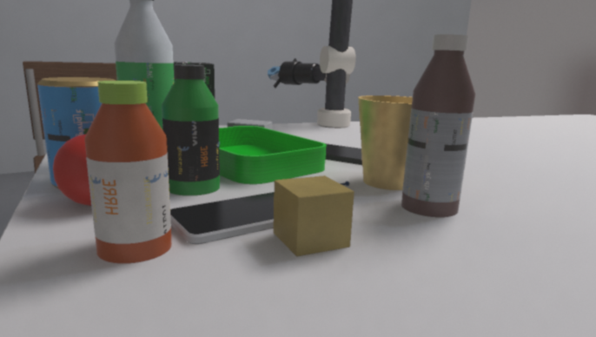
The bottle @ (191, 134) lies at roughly 0.425 meters from the camera.
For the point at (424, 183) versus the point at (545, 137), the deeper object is the point at (545, 137).
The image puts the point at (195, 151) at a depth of 0.430 meters.
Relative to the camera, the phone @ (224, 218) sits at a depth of 0.361 meters.
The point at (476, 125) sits 0.999 meters from the camera.
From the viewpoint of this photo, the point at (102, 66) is 1.919 meters away.
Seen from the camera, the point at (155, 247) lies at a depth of 0.304 meters.
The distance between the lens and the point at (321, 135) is 0.798 meters.
